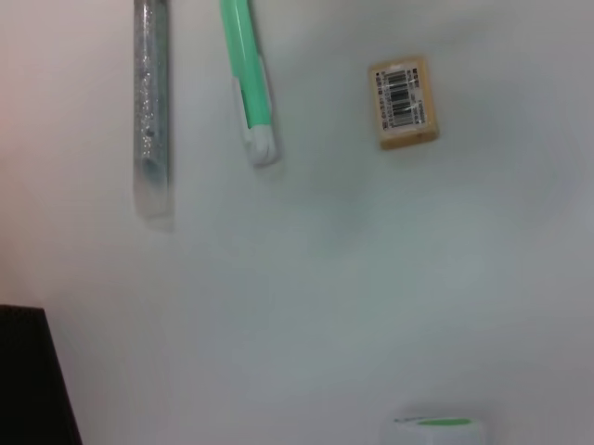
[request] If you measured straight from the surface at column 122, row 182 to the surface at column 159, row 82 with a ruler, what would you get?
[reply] 4.8 centimeters
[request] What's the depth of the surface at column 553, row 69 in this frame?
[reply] 22.0 centimeters
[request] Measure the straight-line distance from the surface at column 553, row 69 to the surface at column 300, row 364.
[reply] 15.0 centimeters
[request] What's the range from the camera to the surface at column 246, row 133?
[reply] 23.3 centimeters
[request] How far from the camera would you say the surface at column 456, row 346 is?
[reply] 20.8 centimeters
